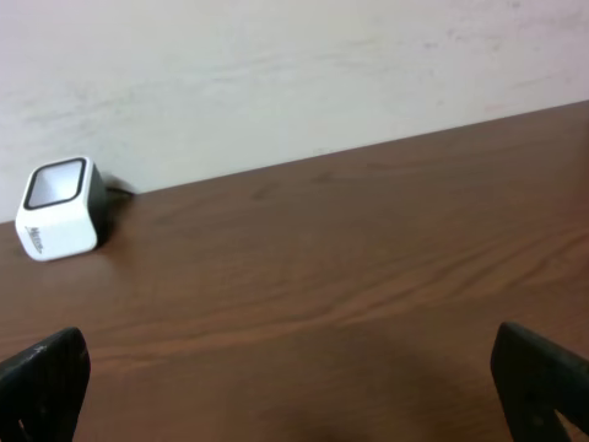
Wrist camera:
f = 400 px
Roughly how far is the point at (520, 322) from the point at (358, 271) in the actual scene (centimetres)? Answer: ~12.9 cm
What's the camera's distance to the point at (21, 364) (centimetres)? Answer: I'd say 7.0 cm.
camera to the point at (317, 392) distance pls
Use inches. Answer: Estimated at 10.3 in.
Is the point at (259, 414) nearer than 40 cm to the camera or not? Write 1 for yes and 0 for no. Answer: 1
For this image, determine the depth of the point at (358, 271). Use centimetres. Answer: I'd estimate 35.8 cm.
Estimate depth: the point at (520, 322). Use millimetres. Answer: That's 283 mm.
